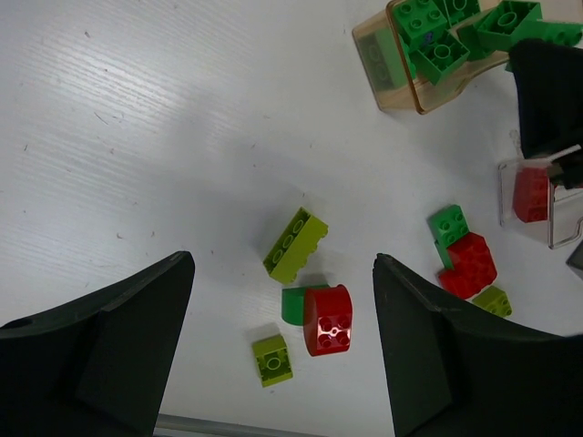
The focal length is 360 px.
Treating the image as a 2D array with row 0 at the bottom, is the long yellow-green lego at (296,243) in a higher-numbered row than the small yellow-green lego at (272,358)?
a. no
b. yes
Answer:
b
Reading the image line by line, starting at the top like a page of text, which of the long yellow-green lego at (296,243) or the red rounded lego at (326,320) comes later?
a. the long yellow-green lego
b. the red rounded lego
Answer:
b
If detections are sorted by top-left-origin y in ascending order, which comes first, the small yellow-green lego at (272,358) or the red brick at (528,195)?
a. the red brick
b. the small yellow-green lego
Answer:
a
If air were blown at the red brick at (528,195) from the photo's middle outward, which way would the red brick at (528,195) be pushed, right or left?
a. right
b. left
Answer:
a
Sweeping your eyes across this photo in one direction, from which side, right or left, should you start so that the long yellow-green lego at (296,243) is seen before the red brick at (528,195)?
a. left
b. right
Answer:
a
